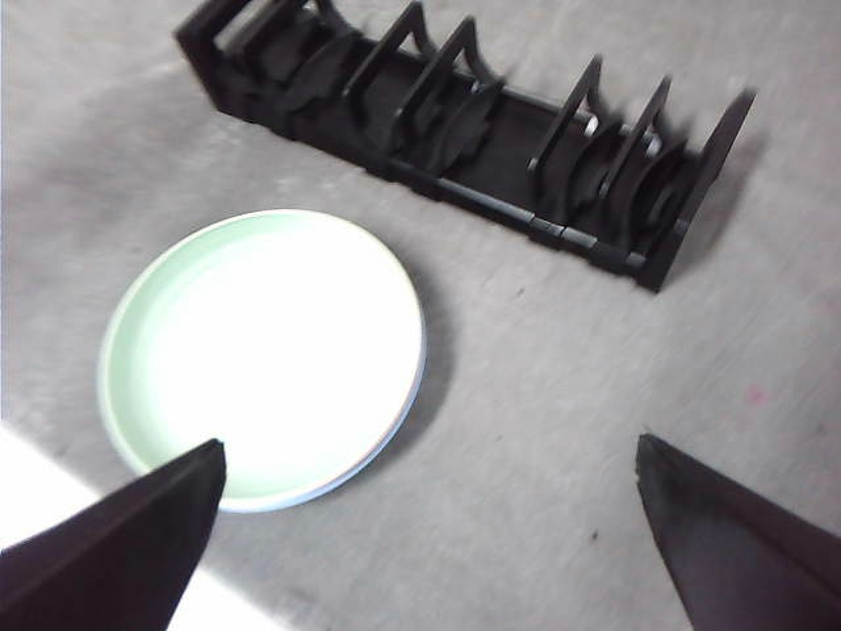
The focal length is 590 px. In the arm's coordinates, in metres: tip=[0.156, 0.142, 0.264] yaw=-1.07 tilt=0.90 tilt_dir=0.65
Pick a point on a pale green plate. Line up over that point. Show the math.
Pale green plate: pixel (267, 338)
Where the gripper would land: (503, 579)
Gap right in the image ≈ -0.153 m
Gap up in the image ≈ 0.150 m
Image right, in the arm's axes = (cos(yaw), sin(yaw)) = (cos(-1.07), sin(-1.07)) = (0.480, -0.877)
Image up, in the arm's axes = (-sin(yaw), cos(yaw)) = (0.877, 0.480)
Move = gap right · image right + gap up · image up = -0.153 · (0.480, -0.877) + 0.150 · (0.877, 0.480) = (0.058, 0.206) m
Goal = tip + move = (0.156, 0.142) + (0.058, 0.206) = (0.214, 0.348) m
Distance to move = √(0.058² + 0.206²) = 0.214 m
Already lined up (within 0.02 m)? 0.214 ≥ 0.02, so no
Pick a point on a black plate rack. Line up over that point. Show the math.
Black plate rack: pixel (602, 189)
Where the gripper would land: (503, 579)
Gap right in the image ≈ 0.073 m
Gap up in the image ≈ 0.207 m
Image right, in the arm's axes = (cos(yaw), sin(yaw)) = (cos(-1.07), sin(-1.07)) = (0.480, -0.877)
Image up, in the arm's axes = (-sin(yaw), cos(yaw)) = (0.877, 0.480)
Move = gap right · image right + gap up · image up = 0.073 · (0.480, -0.877) + 0.207 · (0.877, 0.480) = (0.217, 0.035) m
Goal = tip + move = (0.156, 0.142) + (0.217, 0.035) = (0.373, 0.177) m
Distance to move = √(0.217² + 0.035²) = 0.220 m
Already lined up (within 0.02 m)? 0.220 ≥ 0.02, so no
